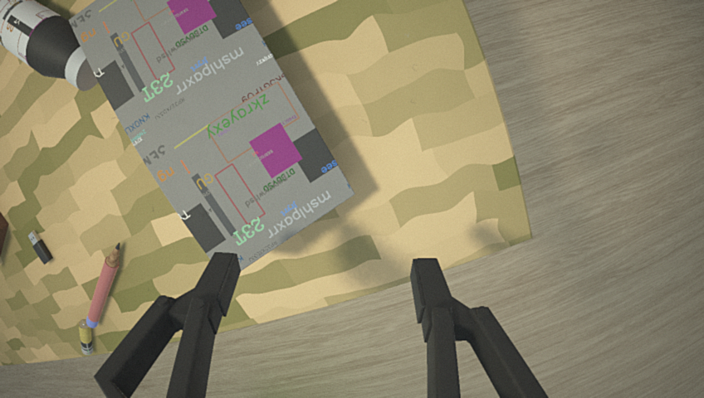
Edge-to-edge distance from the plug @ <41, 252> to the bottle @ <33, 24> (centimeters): 17.4
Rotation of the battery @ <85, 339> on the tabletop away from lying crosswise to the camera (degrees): 66
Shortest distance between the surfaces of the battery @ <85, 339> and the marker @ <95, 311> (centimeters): 1.1
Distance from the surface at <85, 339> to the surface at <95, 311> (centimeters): 6.5
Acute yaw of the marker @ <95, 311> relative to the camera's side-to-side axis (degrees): 51
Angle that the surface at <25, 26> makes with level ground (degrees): 26
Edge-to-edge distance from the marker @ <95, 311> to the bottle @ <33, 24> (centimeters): 12.7
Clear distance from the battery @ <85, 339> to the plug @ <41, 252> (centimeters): 7.2
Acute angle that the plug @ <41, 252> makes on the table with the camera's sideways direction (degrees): 63
